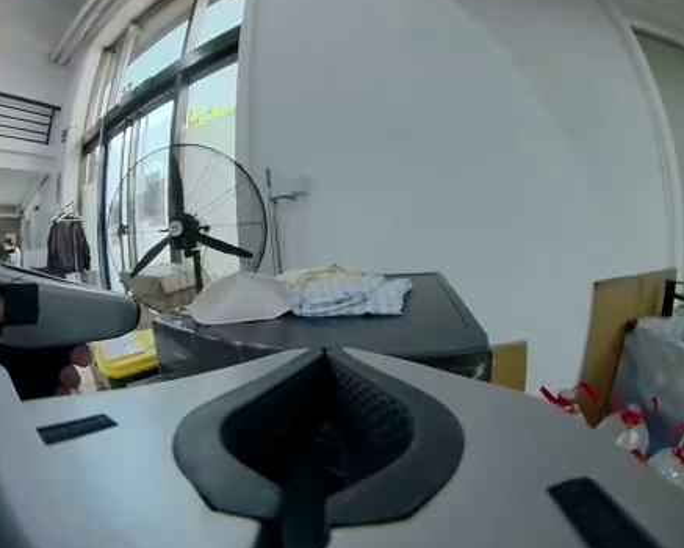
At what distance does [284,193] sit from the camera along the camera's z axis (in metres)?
1.03

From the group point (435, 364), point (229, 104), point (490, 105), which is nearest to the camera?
point (435, 364)

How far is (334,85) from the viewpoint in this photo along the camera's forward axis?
87.7 cm

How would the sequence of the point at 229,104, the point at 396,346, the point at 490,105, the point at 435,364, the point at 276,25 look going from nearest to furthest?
the point at 435,364, the point at 396,346, the point at 490,105, the point at 276,25, the point at 229,104

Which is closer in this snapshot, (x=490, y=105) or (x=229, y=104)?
(x=490, y=105)

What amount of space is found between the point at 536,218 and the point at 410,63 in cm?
86.5

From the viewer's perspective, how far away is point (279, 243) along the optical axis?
1.08m

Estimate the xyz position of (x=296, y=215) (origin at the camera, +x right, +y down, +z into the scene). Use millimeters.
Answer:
(-210, -267, 1055)

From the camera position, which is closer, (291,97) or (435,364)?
(435,364)

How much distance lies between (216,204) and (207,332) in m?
0.92

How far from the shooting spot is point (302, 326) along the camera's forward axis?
0.39m

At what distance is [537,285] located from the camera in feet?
2.84

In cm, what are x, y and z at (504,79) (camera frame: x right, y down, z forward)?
(72.7, -80.3, 69.6)

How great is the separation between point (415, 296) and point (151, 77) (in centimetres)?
283.9

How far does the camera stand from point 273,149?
101.3cm

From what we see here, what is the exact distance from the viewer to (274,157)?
1.02 m

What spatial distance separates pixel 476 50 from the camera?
2.261ft

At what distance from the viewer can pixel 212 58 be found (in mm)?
1228

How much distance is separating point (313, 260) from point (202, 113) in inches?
59.31

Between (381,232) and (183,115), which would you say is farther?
(183,115)

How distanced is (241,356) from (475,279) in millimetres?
922

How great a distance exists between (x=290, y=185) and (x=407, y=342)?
92.2 centimetres

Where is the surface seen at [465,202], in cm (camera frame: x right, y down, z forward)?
(50.4, -27.3, 87.1)
